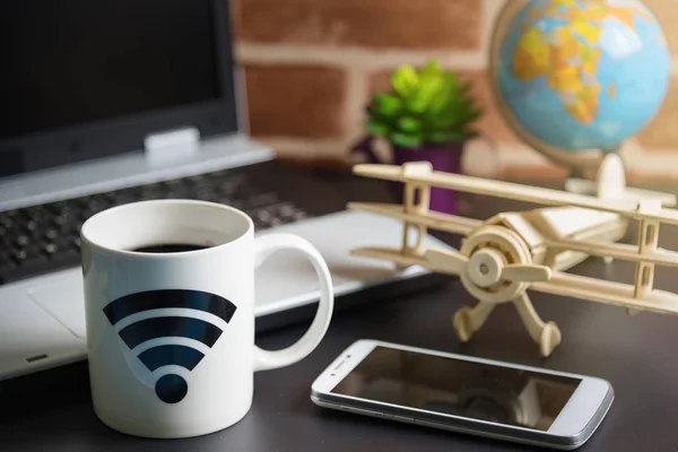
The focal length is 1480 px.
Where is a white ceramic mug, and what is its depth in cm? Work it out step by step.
Location: (181, 315)
Endpoints: (165, 437), (197, 202)
Apparent span = √((197 - 165)² + (437 - 202)²) = 237 px
True span ≈ 10.3 cm
Depth = focal length · true span / apparent span = 1480 · 10.3 / 237 = 64.3 cm
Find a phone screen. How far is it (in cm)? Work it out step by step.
Location: (459, 387)
Endpoints: (348, 375), (565, 402)
Apparent span = √((565 - 348)² + (402 - 375)²) = 219 px
True span ≈ 10.1 cm
Depth = focal length · true span / apparent span = 1480 · 10.1 / 219 = 68.3 cm
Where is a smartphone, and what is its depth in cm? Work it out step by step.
Location: (464, 394)
Endpoints: (318, 376), (605, 413)
Apparent span = √((605 - 318)² + (413 - 376)²) = 289 px
True span ≈ 13.2 cm
Depth = focal length · true span / apparent span = 1480 · 13.2 / 289 = 67.6 cm
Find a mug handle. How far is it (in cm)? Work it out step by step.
Location: (322, 307)
Endpoints: (295, 362), (297, 236)
Apparent span = √((297 - 295)² + (362 - 236)²) = 126 px
True span ≈ 5.7 cm
Depth = focal length · true span / apparent span = 1480 · 5.7 / 126 = 67.0 cm
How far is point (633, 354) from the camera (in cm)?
73.8
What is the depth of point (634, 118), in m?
0.88
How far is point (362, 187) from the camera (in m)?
1.02
